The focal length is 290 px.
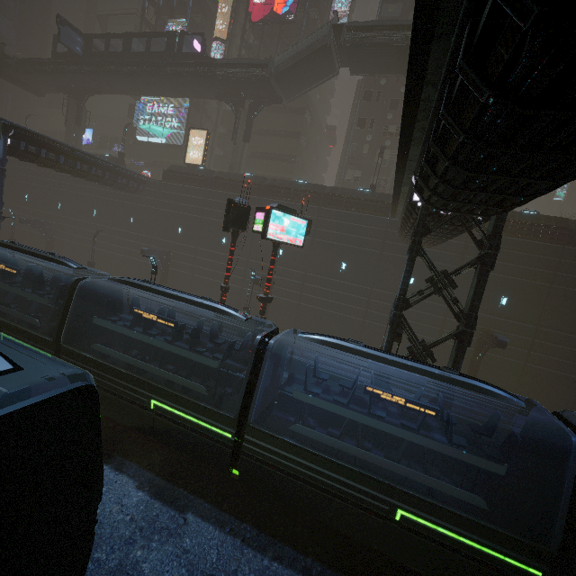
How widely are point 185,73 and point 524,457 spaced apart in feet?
129

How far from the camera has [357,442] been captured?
31.5ft

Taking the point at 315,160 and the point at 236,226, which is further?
the point at 315,160

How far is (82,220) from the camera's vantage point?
34781mm

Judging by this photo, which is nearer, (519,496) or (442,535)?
(442,535)

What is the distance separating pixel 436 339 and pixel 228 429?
889cm

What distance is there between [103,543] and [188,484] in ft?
9.05

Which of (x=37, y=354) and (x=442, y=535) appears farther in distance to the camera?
(x=37, y=354)

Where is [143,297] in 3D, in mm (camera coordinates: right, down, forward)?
(-14498, 948, 28906)

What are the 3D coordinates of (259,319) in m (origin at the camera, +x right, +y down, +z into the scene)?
(-1.46, 1.64, 14.83)

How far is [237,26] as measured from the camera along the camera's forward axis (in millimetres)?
43969

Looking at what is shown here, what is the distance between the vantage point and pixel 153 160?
45469 mm

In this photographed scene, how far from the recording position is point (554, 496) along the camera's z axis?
6859mm

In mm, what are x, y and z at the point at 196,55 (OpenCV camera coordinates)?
(-9322, -23742, 29391)

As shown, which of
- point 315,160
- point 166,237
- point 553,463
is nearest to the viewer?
point 553,463

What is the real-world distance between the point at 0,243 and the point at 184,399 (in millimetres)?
12713

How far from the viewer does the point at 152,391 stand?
33.1ft

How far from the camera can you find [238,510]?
9.48 meters

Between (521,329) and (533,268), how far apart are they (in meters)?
4.57

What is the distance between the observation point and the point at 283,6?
114 ft

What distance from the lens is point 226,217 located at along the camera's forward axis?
1379 cm

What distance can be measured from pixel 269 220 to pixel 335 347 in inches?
271

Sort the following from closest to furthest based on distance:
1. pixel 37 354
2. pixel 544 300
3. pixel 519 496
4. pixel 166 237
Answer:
pixel 519 496, pixel 37 354, pixel 544 300, pixel 166 237
